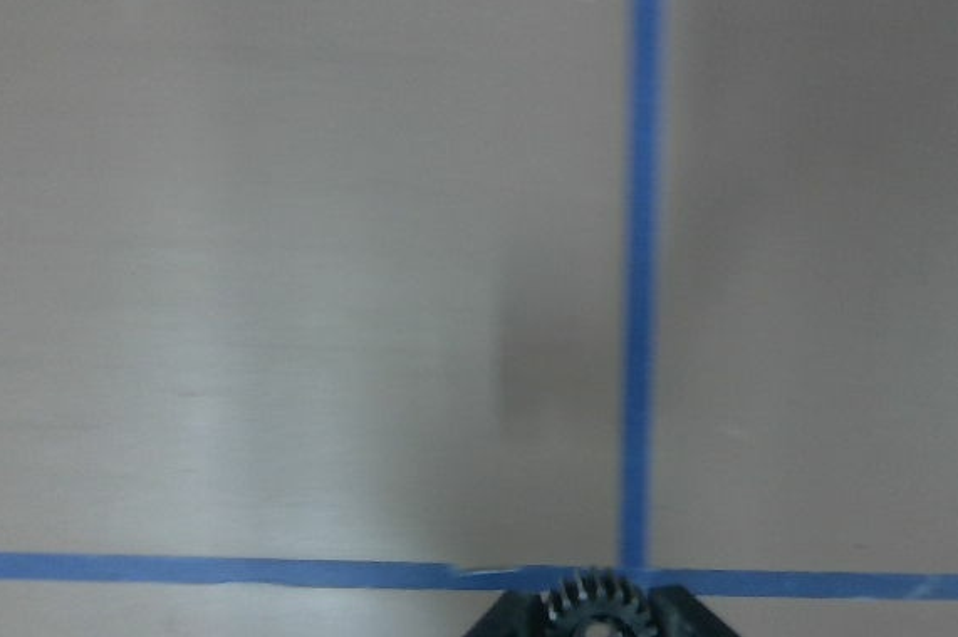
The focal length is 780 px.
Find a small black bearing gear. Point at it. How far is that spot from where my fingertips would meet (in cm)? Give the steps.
Where the fingertips would meet: at (591, 623), depth ≈ 16.0 cm
Small black bearing gear: at (596, 611), depth ≈ 14.3 cm
Forward = object depth − fingertip depth = 14.3 − 16.0 = -1.7 cm
Right of the fingertips ≈ 0.0 cm
Down from the fingertips ≈ -0.9 cm
Straight-line distance = √(forward² + right² + down²) = √((-1.7)² + 0.0² + (-0.9)²) = 1.9 cm
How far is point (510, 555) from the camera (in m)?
0.272
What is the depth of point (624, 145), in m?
0.251
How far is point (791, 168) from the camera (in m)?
0.254
